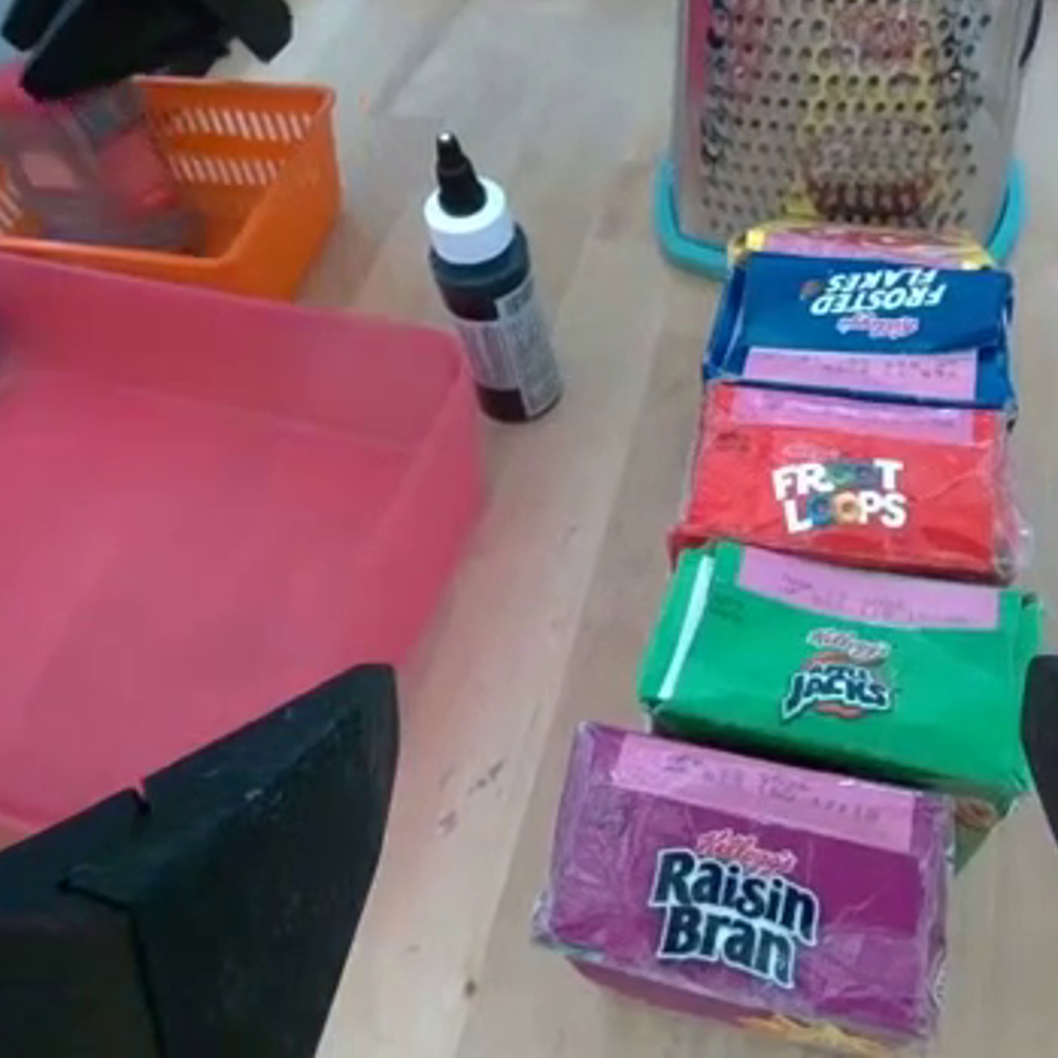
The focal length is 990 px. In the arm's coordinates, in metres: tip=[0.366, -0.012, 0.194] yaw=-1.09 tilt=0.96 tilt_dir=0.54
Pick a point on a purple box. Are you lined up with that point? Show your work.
Purple box: pixel (750, 874)
Where the gripper would land, going straight down: (707, 880)
Gap right in the picture ≈ 0.007 m
Gap up in the picture ≈ 0.001 m
Picture right, in the arm's axes = (cos(yaw), sin(yaw)) = (cos(-1.09), sin(-1.09)) = (0.462, -0.887)
Picture up, in the arm's axes = (-sin(yaw), cos(yaw)) = (0.887, 0.462)
Move = gap right × picture right + gap up × picture up = 0.007 × (0.462, -0.887) + 0.001 × (0.887, 0.462) = (0.004, -0.006) m
Goal = tip + move = (0.366, -0.012) + (0.004, -0.006) = (0.370, -0.018) m
Distance to move = √(0.004² + (-0.006)²) = 0.007 m
Lined up (within 0.02 m)? 0.007 < 0.02, so yes
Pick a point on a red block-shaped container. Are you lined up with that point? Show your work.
Red block-shaped container: pixel (92, 495)
Where the gripper would land, going straight down: (707, 880)
Gap right in the picture ≈ -0.237 m
Gap up in the picture ≈ 0.185 m
Picture right, in the arm's axes = (cos(yaw), sin(yaw)) = (cos(-1.09), sin(-1.09)) = (0.462, -0.887)
Picture up, in the arm's axes = (-sin(yaw), cos(yaw)) = (0.887, 0.462)
Move = gap right × picture right + gap up × picture up = -0.237 × (0.462, -0.887) + 0.185 × (0.887, 0.462) = (0.055, 0.296) m
Goal = tip + move = (0.366, -0.012) + (0.055, 0.296) = (0.421, 0.284) m
Distance to move = √(0.055² + 0.296²) = 0.301 m
Lined up (within 0.02 m)? 0.301 ≥ 0.02, so no
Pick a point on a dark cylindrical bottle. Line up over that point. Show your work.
Dark cylindrical bottle: pixel (480, 256)
Where the gripper would land, going straight down: (707, 880)
Gap right in the picture ≈ -0.064 m
Gap up in the picture ≈ 0.207 m
Picture right, in the arm's axes = (cos(yaw), sin(yaw)) = (cos(-1.09), sin(-1.09)) = (0.462, -0.887)
Picture up, in the arm's axes = (-sin(yaw), cos(yaw)) = (0.887, 0.462)
Move = gap right × picture right + gap up × picture up = -0.064 × (0.462, -0.887) + 0.207 × (0.887, 0.462) = (0.154, 0.152) m
Goal = tip + move = (0.366, -0.012) + (0.154, 0.152) = (0.520, 0.140) m
Distance to move = √(0.154² + 0.152²) = 0.216 m
Lined up before the move (within 0.02 m)? 0.216 ≥ 0.02, so no
